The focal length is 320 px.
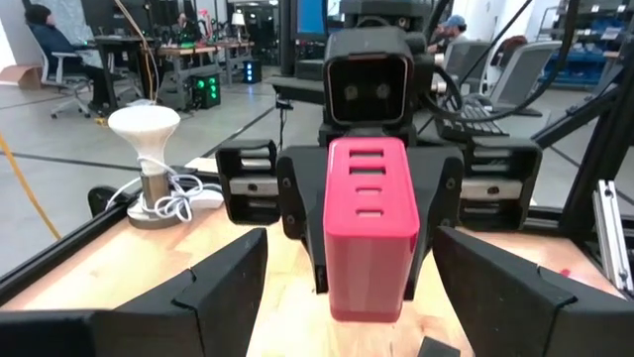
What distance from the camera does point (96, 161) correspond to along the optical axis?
2.841m

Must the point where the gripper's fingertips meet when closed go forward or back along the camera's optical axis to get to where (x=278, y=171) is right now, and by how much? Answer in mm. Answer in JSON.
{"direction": "forward", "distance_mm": 70}

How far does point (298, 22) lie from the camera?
2.854 ft

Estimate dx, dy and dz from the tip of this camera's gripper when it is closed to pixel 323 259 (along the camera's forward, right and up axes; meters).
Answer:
(0.019, -0.009, -0.012)

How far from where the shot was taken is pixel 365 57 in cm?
16.5

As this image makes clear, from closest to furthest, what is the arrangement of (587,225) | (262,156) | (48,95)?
(262,156) → (587,225) → (48,95)

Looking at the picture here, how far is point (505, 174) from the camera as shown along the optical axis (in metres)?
0.178

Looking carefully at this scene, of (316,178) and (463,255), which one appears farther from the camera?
(316,178)

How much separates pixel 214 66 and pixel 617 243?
5271mm

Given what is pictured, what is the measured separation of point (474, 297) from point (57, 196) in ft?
9.383

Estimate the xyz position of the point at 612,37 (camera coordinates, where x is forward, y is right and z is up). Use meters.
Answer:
(4.328, 3.982, 1.964)

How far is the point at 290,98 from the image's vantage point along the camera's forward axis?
1.031m

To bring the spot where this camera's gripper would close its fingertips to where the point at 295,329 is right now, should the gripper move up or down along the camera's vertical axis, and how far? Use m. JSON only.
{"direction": "down", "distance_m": 0.138}

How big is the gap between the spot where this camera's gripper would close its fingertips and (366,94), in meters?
0.101

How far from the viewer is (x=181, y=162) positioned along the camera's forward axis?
2.806 meters

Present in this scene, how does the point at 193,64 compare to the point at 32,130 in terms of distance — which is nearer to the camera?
the point at 32,130

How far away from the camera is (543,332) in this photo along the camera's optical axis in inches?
2.40

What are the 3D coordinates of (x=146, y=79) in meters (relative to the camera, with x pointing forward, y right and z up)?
(4.113, -2.238, 1.316)

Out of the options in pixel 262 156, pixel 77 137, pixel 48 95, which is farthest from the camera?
pixel 48 95

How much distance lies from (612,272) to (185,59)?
16.809 ft

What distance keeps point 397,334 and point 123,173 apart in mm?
2861

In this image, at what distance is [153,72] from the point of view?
160.47 inches

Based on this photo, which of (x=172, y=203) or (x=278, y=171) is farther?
(x=172, y=203)

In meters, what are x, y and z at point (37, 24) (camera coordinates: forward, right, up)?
(3.497, -3.101, 1.729)

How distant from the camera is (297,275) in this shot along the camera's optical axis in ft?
1.364

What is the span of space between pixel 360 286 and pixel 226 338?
4.7 centimetres

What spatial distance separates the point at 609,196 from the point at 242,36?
5.537 meters
